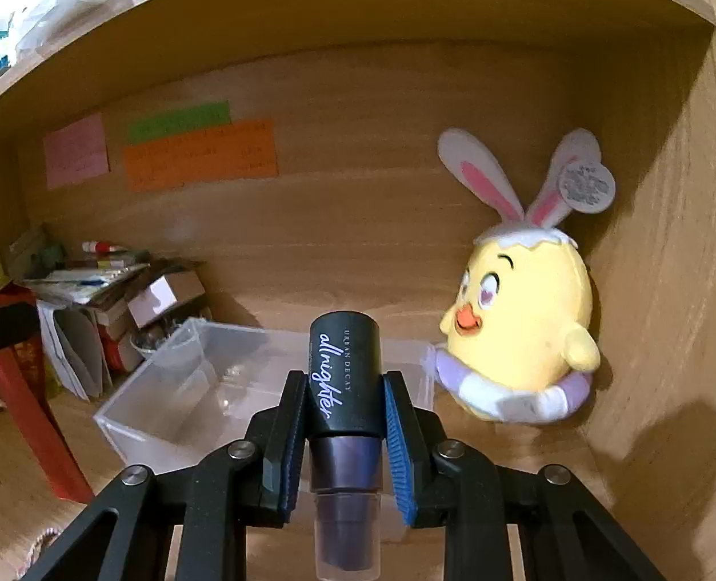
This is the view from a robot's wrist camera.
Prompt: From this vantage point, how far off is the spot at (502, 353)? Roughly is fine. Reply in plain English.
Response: Measured from the camera, the spot at (502, 353) is 256 millimetres away.

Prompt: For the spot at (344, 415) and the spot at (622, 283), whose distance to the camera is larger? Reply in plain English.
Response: Of the pair the spot at (344, 415) and the spot at (622, 283), the one farther out is the spot at (622, 283).

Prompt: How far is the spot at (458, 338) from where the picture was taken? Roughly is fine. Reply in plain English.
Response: The z-distance from the camera to the spot at (458, 338) is 301 millimetres.

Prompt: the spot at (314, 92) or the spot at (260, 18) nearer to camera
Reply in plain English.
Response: Comparing the spot at (314, 92) and the spot at (260, 18), the smaller distance from the camera belongs to the spot at (260, 18).

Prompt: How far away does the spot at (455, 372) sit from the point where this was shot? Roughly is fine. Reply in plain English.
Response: In camera coordinates, the spot at (455, 372) has a depth of 270 millimetres.

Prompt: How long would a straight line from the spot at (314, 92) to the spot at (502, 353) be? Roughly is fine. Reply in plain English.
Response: The straight-line distance between the spot at (314, 92) and the spot at (502, 353) is 302 millimetres.

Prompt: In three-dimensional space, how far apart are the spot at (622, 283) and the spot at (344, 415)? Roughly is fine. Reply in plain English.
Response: Measured point to point, the spot at (622, 283) and the spot at (344, 415) are 271 millimetres apart.

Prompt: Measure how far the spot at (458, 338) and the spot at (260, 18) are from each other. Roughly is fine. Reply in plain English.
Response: The distance separating the spot at (458, 338) and the spot at (260, 18) is roughly 310 millimetres.

